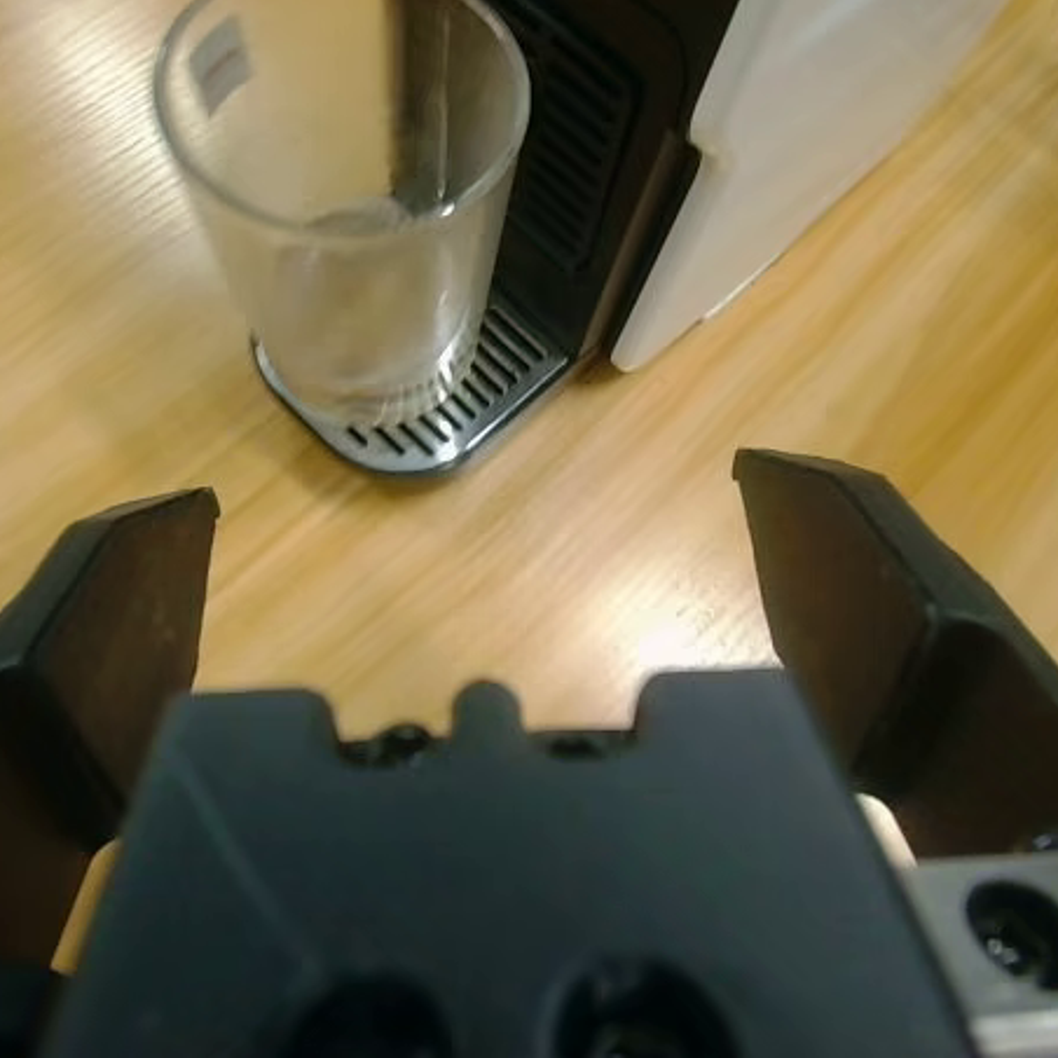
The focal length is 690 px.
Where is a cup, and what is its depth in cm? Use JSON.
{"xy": [345, 97], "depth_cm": 17.9}
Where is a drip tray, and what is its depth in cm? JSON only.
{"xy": [516, 361], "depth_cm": 21.5}
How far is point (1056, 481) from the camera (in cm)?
24.7
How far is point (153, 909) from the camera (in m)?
0.044
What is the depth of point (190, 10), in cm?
13.7
